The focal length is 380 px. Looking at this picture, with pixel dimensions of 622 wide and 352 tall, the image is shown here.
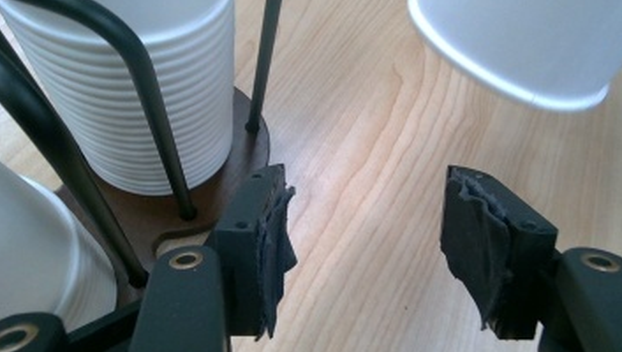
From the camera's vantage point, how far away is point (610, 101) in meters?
0.328

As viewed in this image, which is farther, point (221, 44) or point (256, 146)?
point (256, 146)

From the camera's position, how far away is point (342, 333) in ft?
0.613

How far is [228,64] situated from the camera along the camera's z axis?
0.161m

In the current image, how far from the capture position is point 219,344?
2.10 inches

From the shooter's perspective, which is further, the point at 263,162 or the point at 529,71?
the point at 263,162

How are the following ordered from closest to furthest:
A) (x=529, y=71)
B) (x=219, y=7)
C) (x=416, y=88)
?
(x=529, y=71), (x=219, y=7), (x=416, y=88)

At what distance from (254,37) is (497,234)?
24.8cm

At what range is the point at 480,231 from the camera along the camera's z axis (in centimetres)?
8.8

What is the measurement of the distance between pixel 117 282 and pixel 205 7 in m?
0.121

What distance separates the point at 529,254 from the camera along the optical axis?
2.90 inches

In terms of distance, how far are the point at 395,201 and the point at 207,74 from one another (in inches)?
5.35

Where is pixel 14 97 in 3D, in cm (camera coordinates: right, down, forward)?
(-6.0, -1.6, 8.1)

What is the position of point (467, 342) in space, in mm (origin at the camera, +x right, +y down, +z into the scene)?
(83, 88, 195)

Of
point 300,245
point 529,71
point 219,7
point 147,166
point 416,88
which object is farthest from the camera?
point 416,88

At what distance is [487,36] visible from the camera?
10.8 cm

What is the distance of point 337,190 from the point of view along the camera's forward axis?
22.9cm

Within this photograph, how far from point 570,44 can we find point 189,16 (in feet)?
0.365

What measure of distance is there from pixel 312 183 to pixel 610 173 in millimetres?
234

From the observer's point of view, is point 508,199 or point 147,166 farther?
point 147,166

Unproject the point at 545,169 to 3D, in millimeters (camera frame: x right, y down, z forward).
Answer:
(171, -5, 270)

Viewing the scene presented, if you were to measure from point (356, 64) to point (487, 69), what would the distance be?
0.187 meters

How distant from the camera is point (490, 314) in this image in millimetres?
81
